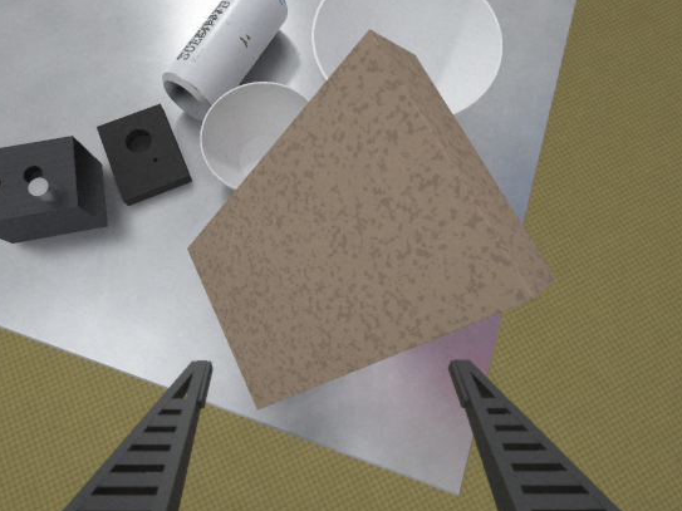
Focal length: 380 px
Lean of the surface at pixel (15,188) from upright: 90 deg
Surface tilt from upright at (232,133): 44 deg
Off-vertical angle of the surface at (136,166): 90 deg
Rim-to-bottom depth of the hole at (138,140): 10 millimeters
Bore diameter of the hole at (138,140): 24 millimeters
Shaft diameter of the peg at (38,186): 14 millimeters
